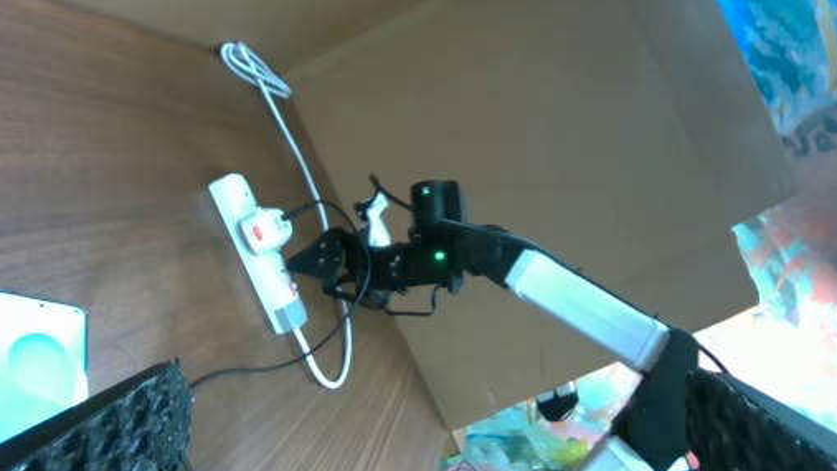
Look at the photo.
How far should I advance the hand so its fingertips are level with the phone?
210 millimeters

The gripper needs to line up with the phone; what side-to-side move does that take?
Left by 278 millimeters

